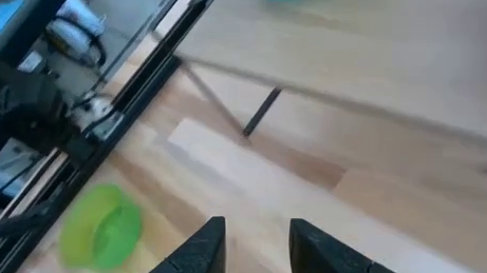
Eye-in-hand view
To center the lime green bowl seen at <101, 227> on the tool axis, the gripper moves 19.8 cm to the left and 19.5 cm down.
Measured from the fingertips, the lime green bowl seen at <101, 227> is 44.6 cm away.
